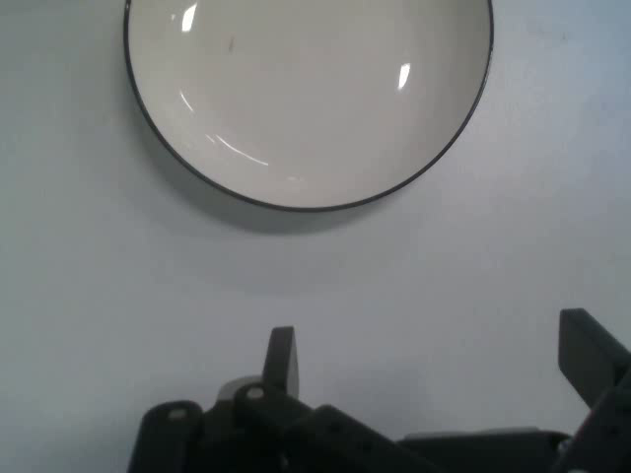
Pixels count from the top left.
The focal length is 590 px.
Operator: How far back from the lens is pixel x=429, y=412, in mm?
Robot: Roughly 324 millimeters
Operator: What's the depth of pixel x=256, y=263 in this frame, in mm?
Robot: Roughly 327 millimeters
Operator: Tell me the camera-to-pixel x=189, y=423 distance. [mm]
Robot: Roughly 115 millimeters
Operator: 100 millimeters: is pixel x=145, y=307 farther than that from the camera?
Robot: Yes
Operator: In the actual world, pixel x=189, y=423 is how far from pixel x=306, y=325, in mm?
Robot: Roughly 212 millimeters
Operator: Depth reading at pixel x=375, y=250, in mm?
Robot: Roughly 327 millimeters
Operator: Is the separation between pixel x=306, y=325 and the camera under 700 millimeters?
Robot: Yes
